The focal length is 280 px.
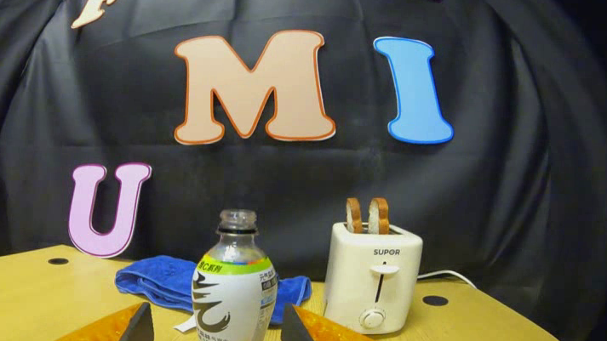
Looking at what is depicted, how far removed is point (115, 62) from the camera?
0.61 metres

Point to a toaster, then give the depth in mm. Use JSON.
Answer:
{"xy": [373, 275], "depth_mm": 318}

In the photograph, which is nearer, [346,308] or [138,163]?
[346,308]

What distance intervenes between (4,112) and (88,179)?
19.24 inches

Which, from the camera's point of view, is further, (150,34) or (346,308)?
(150,34)

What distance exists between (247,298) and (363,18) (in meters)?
0.75

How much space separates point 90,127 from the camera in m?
0.58

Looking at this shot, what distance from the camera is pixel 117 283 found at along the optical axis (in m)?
0.39

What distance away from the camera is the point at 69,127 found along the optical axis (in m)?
0.56

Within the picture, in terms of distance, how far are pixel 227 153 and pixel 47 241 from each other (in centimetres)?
63.9

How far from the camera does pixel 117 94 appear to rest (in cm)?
60.4

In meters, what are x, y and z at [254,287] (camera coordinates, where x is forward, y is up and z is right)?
(0.160, -0.086, -0.028)

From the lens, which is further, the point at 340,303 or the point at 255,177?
the point at 255,177

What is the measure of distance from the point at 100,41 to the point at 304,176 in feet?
2.62

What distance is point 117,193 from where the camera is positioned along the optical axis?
23.32 inches

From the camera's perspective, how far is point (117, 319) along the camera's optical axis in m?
0.09

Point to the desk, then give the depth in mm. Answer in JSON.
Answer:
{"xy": [19, 298], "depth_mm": 212}

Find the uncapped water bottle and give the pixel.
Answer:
(232,314)

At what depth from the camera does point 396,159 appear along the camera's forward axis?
1.870 feet

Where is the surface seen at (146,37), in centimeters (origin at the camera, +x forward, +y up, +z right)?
(63.1, 47.5, -43.0)
